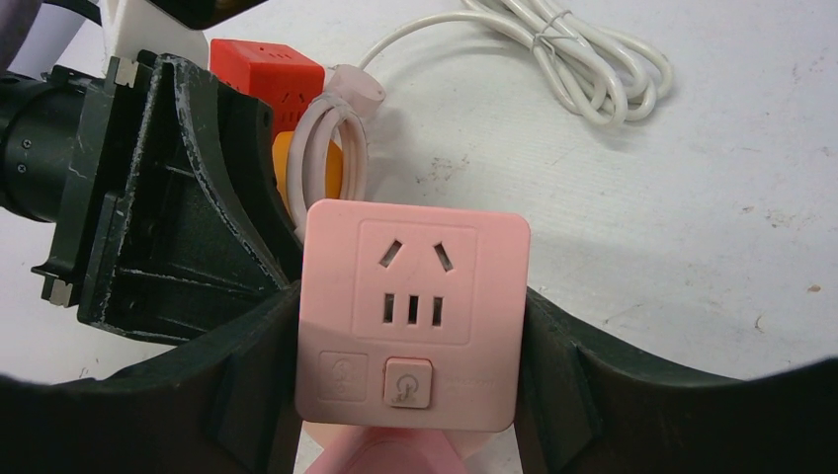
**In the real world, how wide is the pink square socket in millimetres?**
55

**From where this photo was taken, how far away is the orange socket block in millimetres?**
282

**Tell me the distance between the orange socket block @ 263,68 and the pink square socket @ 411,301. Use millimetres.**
238

